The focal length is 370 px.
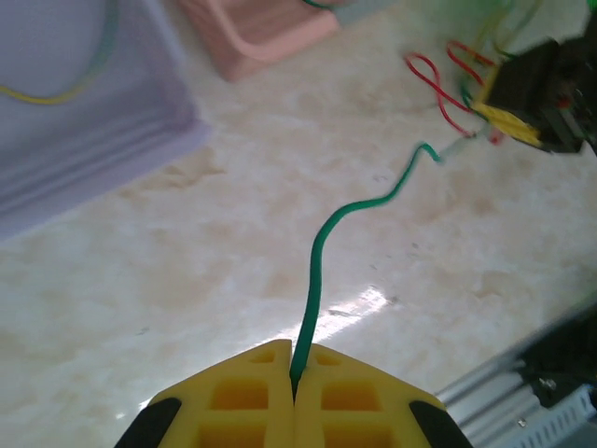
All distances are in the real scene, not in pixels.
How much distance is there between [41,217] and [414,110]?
30.0 cm

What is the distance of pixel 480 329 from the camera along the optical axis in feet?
1.20

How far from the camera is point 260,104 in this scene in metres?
0.29

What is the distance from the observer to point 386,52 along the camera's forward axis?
1.062 ft

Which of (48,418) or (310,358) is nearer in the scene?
(310,358)

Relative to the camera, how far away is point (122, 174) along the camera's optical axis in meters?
0.19

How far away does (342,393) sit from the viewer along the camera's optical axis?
0.07 m

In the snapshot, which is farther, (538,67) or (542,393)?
(542,393)

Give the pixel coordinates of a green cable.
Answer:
[312, 281]

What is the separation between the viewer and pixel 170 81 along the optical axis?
0.756 ft

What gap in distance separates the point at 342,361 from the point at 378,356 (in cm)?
27.6

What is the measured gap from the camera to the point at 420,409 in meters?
0.06

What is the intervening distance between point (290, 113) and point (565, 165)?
1.032ft

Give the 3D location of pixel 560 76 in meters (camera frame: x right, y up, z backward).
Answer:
(0.175, 0.099, -0.237)

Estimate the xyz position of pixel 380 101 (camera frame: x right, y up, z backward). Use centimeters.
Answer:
(7.8, 11.1, -32.3)

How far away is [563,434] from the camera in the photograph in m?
0.41

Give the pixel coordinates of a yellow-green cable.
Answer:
(48, 100)

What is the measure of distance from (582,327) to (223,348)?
391 mm

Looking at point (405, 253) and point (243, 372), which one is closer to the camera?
point (243, 372)
